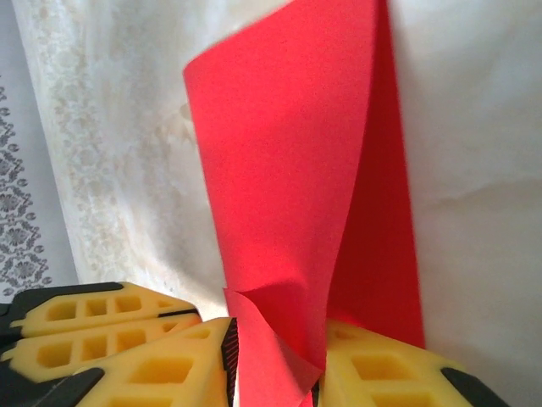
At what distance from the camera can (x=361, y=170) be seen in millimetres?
87

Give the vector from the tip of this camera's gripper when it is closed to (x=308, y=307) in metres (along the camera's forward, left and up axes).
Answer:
(0.018, -0.012, 0.002)

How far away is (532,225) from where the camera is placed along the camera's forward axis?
62mm

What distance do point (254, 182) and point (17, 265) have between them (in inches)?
24.56

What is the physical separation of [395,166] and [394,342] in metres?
0.040

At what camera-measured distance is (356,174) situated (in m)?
0.089

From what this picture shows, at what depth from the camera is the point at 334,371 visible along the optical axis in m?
0.065

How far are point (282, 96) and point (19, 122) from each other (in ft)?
2.087

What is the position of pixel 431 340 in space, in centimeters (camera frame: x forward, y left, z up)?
(8.3, -4.0, -3.3)

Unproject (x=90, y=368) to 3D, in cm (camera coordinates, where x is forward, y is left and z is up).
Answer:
(6.5, 3.5, -3.2)

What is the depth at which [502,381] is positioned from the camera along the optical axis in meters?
0.072

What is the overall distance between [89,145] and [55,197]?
0.355m

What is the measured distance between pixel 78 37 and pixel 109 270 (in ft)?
0.744

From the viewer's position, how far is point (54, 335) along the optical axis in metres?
0.117

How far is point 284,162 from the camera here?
4.30 inches

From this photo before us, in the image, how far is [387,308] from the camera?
8.9 centimetres

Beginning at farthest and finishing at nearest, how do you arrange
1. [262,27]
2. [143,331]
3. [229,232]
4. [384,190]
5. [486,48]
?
[229,232] > [143,331] > [262,27] > [384,190] > [486,48]

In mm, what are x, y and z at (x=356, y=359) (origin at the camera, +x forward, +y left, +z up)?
(69, -18, -32)

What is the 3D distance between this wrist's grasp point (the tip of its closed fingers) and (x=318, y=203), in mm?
40

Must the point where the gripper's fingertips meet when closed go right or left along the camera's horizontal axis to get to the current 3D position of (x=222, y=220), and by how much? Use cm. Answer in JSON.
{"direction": "left", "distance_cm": 2.2}

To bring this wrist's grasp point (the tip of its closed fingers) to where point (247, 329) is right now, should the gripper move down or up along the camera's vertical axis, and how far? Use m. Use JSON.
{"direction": "down", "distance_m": 0.019}

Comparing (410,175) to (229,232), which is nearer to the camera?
(410,175)

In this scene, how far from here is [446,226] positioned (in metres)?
0.074

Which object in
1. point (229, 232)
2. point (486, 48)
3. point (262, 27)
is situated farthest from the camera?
point (229, 232)

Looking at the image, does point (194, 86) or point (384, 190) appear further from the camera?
point (194, 86)

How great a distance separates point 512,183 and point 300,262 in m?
0.066

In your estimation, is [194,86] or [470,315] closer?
[470,315]
